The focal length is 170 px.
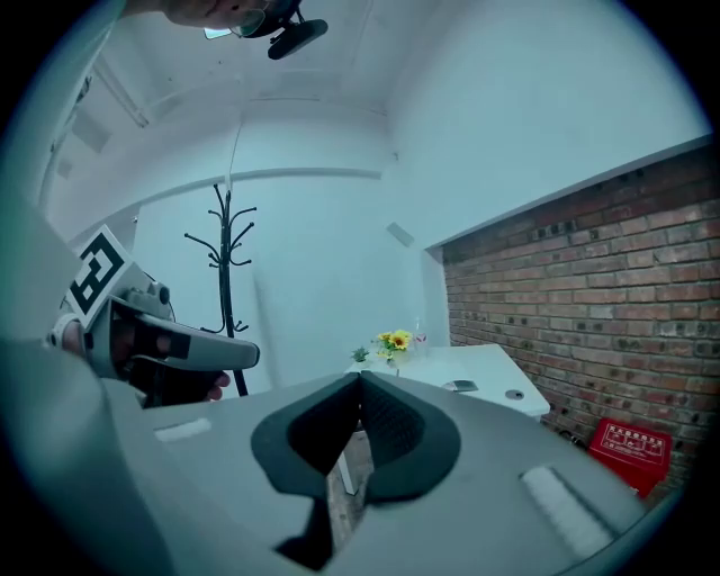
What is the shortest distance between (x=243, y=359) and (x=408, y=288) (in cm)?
130.6

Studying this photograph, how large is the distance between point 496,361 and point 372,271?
956 mm

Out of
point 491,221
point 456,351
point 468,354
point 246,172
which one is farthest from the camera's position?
point 246,172

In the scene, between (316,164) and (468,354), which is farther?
(316,164)

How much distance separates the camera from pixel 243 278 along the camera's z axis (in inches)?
40.51

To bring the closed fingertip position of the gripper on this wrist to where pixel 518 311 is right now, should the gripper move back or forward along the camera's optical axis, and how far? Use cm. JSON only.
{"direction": "forward", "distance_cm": 58.0}

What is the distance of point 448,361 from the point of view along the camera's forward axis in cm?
74.5

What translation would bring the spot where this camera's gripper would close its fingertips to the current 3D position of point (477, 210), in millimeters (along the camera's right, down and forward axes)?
(610, -446, 622)

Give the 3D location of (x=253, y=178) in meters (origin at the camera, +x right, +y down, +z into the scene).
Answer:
(-0.830, -0.853, 1.066)

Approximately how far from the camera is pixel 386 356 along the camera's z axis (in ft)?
2.574

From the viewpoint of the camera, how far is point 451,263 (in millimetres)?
1148

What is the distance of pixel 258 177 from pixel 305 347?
1342 mm

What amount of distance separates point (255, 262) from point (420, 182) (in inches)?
51.83

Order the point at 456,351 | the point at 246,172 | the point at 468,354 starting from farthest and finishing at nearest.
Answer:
the point at 246,172 > the point at 456,351 > the point at 468,354

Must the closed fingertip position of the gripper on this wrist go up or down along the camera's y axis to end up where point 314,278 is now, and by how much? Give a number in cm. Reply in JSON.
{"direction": "up", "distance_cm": 11.5}

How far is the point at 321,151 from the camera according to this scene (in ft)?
3.807

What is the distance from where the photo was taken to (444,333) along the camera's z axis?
3.976ft

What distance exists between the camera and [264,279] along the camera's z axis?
42.00 inches

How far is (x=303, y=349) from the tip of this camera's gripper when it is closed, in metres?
1.128

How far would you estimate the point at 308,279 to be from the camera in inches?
45.07

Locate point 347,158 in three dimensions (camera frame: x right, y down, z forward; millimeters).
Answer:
(-108, -1078, 1213)

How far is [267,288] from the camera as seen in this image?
1.067m

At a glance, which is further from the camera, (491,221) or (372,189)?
(372,189)

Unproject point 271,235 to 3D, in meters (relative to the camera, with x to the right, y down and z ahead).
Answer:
(-0.623, -0.365, 1.094)

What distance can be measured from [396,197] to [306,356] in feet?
4.547

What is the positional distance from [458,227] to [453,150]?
0.471m

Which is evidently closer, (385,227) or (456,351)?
(456,351)
